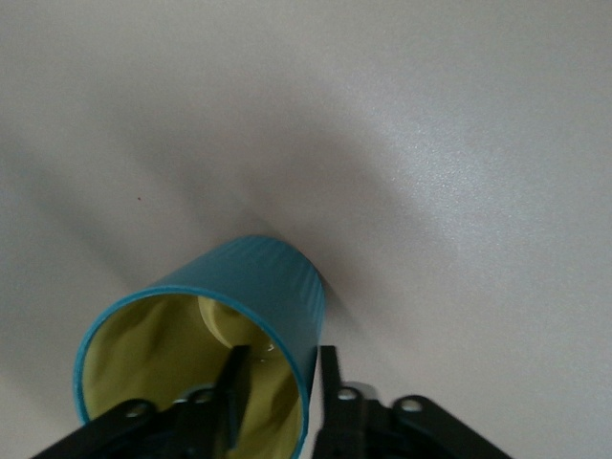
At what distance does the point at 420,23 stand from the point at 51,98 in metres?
0.195

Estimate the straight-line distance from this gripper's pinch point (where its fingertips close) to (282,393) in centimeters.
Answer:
1.9

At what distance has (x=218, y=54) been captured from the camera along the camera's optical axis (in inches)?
7.24

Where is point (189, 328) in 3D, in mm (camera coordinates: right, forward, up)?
(-63, 196, -52)

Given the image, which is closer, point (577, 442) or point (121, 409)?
point (121, 409)

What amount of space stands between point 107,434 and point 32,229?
16.9 cm

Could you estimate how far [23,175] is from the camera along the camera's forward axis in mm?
209

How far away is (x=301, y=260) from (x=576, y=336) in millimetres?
149

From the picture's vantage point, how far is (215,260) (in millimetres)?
156

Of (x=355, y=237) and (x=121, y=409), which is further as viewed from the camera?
(x=355, y=237)

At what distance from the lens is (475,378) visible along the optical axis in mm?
202

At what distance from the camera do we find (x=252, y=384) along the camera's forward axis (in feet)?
0.587

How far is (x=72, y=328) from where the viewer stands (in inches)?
8.89

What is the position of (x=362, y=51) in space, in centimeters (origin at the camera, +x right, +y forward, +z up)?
(2.6, 17.6, 8.6)

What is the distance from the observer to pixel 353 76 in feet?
0.586

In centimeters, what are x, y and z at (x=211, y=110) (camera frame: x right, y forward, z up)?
(-5.0, 19.0, 6.2)

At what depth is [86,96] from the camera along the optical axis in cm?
19.6

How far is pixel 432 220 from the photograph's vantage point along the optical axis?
188mm

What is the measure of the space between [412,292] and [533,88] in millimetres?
114

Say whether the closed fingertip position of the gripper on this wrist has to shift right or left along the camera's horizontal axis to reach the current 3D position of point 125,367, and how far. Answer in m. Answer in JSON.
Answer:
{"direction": "left", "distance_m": 0.066}

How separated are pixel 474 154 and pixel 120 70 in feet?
0.606

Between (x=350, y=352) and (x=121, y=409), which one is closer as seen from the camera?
(x=121, y=409)

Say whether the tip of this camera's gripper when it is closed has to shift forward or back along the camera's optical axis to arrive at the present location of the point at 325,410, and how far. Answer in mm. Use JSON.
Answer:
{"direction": "back", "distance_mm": 52}

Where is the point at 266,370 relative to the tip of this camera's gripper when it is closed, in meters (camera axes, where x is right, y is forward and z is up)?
(-0.011, 0.025, -0.012)

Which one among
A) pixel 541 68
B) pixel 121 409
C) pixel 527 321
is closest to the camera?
pixel 121 409

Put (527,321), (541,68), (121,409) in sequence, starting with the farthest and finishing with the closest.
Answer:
(527,321) → (541,68) → (121,409)

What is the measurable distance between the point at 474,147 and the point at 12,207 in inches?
10.12
